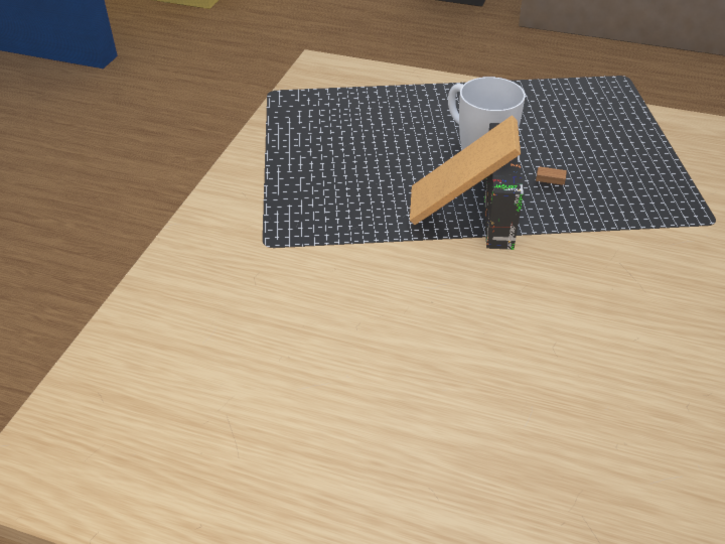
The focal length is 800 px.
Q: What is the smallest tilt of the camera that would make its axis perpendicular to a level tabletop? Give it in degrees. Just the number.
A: 47
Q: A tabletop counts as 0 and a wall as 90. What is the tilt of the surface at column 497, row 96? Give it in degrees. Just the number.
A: 87
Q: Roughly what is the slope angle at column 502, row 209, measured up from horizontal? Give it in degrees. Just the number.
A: 90
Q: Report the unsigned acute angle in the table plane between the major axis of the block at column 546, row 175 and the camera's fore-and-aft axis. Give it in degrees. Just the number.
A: 75
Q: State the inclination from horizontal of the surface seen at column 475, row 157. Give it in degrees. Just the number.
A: 44
